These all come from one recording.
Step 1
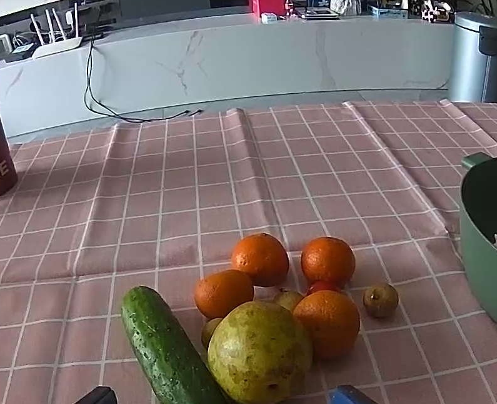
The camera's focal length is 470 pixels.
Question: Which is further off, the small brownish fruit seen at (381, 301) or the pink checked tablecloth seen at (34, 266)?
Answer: pink checked tablecloth

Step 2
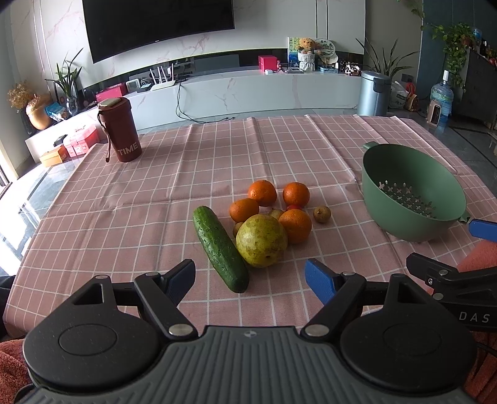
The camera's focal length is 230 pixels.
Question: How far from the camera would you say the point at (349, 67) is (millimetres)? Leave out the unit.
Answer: 1614

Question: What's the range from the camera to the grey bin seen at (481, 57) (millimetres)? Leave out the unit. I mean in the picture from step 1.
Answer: 1547

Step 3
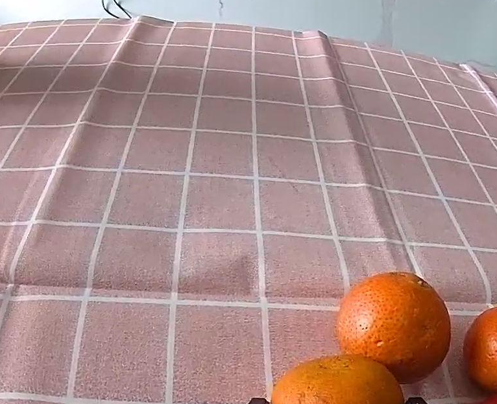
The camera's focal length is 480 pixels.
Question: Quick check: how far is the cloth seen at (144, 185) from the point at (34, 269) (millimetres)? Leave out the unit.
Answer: 78

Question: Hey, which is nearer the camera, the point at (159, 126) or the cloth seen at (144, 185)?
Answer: cloth seen at (144, 185)

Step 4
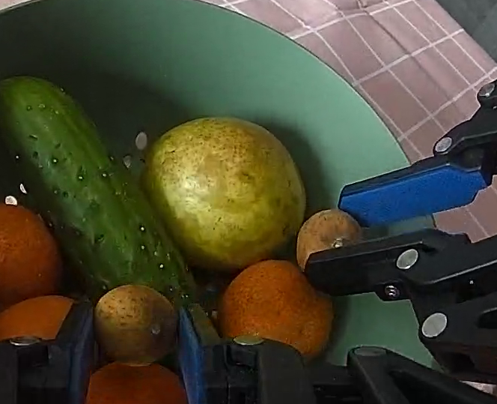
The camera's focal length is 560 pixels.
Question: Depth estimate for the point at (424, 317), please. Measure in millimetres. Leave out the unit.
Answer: 139

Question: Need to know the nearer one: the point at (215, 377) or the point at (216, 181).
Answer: point at (215, 377)

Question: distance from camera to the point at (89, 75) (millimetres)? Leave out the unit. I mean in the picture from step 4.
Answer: 227

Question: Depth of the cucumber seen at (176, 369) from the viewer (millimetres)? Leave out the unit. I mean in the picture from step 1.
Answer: 270

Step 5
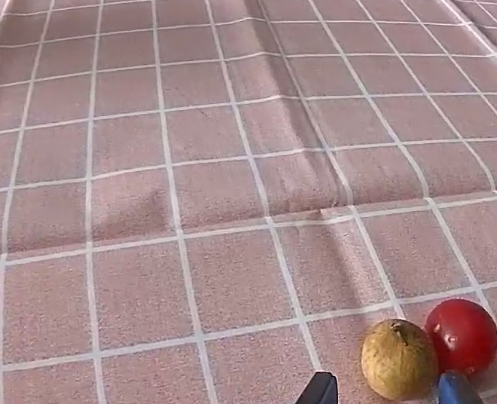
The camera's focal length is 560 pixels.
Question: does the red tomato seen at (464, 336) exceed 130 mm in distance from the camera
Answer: Yes

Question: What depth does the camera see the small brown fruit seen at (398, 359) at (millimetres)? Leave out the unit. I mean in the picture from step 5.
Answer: 174

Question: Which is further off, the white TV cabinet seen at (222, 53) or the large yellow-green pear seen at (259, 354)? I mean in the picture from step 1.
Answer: white TV cabinet

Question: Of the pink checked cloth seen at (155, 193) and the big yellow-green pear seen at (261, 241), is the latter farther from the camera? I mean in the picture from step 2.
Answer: No

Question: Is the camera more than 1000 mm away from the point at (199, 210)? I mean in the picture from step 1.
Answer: No

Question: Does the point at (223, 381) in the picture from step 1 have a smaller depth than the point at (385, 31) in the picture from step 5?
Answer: Yes

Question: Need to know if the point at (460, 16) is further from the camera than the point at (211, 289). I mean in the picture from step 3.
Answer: Yes

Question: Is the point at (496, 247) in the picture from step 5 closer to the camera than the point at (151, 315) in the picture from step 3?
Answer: No

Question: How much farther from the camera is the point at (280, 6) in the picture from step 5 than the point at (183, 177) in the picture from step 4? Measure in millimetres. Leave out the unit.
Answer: 186

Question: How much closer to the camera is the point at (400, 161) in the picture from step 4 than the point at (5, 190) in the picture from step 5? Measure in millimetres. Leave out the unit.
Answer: 34

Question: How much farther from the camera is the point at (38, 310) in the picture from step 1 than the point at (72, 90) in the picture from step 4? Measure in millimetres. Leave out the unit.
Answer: 141

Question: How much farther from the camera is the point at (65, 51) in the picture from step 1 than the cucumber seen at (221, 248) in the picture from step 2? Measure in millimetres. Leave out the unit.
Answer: 1374

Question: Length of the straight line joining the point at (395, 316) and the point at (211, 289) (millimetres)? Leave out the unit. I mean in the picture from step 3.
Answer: 83

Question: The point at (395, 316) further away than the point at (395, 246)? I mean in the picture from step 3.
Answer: No

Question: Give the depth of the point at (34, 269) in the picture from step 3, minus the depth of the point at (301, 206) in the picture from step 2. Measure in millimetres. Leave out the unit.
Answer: -149

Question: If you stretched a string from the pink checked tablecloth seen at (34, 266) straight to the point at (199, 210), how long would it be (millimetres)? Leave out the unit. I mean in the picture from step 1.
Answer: 176

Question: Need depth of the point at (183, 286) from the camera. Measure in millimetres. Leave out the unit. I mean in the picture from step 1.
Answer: 384

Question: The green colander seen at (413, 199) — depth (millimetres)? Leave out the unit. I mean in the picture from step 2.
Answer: 370

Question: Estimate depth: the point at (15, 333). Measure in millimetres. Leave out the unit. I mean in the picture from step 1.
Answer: 346

